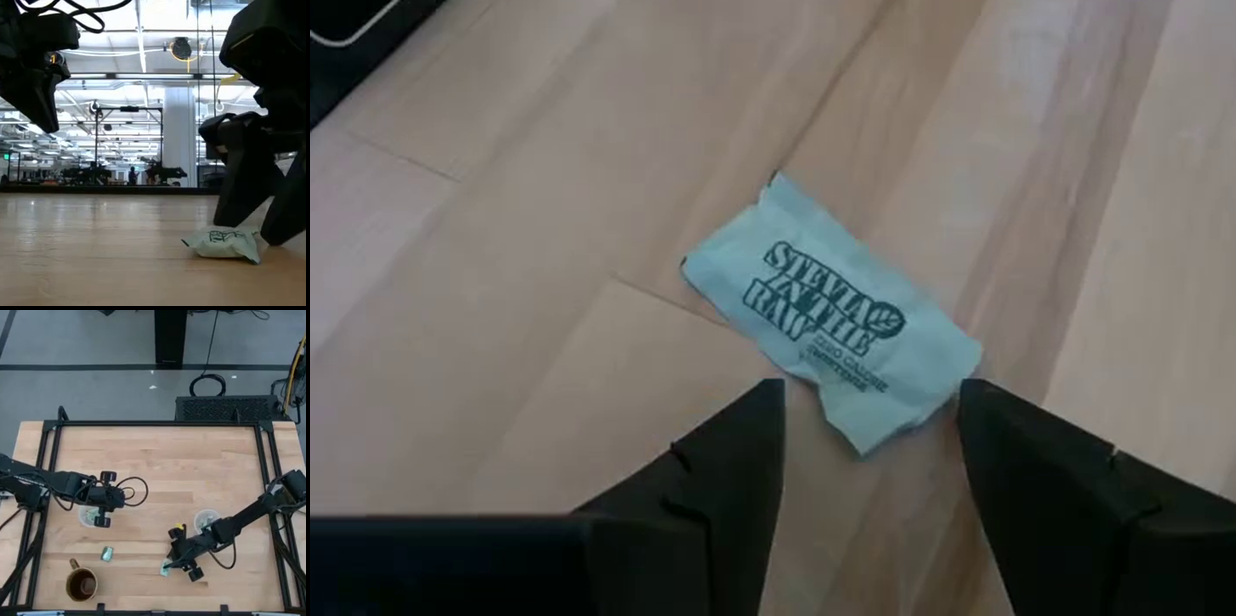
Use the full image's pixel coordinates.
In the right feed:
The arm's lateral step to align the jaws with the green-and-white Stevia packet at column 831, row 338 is 0.007 m left.
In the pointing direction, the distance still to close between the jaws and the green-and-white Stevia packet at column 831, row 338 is 0.008 m.
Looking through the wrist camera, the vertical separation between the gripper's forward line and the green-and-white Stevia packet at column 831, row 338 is 0.009 m up.
